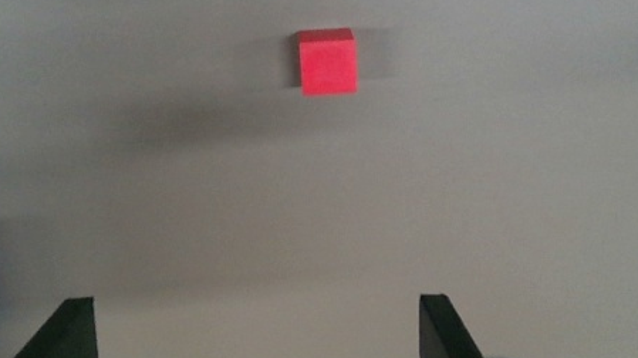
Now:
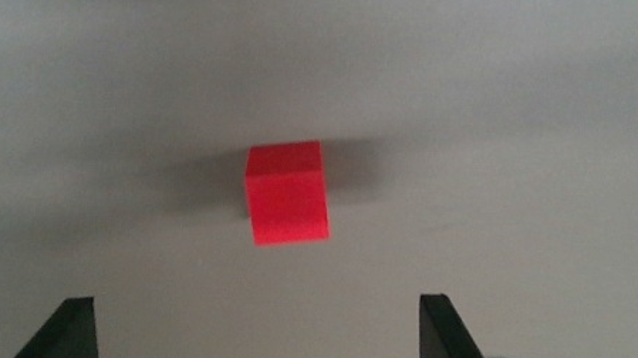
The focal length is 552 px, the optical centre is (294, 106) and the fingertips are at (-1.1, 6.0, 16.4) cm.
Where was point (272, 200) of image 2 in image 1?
[316, 61]
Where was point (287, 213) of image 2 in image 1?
[327, 71]
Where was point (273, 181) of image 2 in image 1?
[318, 46]
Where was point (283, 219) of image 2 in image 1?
[324, 75]
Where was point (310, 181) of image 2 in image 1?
[345, 47]
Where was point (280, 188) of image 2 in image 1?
[323, 52]
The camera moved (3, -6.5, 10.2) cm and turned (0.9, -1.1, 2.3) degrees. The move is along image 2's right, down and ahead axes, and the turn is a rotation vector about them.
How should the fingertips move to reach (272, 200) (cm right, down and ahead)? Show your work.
Same point in image 1: (316, 61)
Lens distortion: small
Without the rotation = (316, 61) rotated by (-0.9, 1.1, -2.3) degrees = (325, 69)
Shift in y = 69 - 200 = -131 px
Pixels from centre = 69 - 106 = -37 px
Depth = (focal length * move down - pixels from centre * move ahead) / shift = (552 * (-6.5) - (-37) * 10.2) / (-131) = (-3588 - (-377.4)) / (-131) = -3210.6 / (-131) = 24.5 cm
Right of the camera = (x - centre x) * depth / focal length = (272 - 294) * 24.5 / 552 = -1.0 cm
Down from the camera = (y - centre y) * depth / focal length = (200 - 106) * 24.5 / 552 = 4.2 cm
Offset = (right, down, depth) - fingertips = (-1.0, 4.2, 24.5) - (-1.1, 6.0, 16.4) = (0.1, -1.8, 8.1) cm
Between the fingers? no
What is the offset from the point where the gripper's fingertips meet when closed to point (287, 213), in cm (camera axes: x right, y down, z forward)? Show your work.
Same point in image 1: (327, 71)
Lens distortion: small
Without the rotation = (327, 71) rotated by (-0.9, 1.1, -2.3) degrees = (336, 78)
Shift in y = 78 - 213 = -135 px
Pixels from centre = 78 - 106 = -28 px
Depth = (focal length * move down - pixels from centre * move ahead) / shift = (552 * (-6.5) - (-28) * 10.2) / (-135) = (-3588 - (-285.6)) / (-135) = -3302.4 / (-135) = 24.5 cm
Right of the camera = (x - centre x) * depth / focal length = (287 - 294) * 24.5 / 552 = -0.3 cm
Down from the camera = (y - centre y) * depth / focal length = (213 - 106) * 24.5 / 552 = 4.7 cm
Offset = (right, down, depth) - fingertips = (-0.3, 4.7, 24.5) - (-1.1, 6.0, 16.4) = (0.8, -1.3, 8.1) cm
Between the fingers? no
